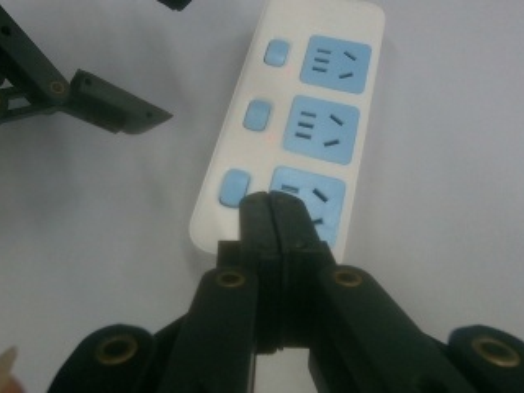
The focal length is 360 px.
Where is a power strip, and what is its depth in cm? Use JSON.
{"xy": [292, 140], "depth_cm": 17.6}
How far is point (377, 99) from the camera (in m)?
0.216
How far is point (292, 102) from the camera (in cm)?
18.4
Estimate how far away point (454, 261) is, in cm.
18.1
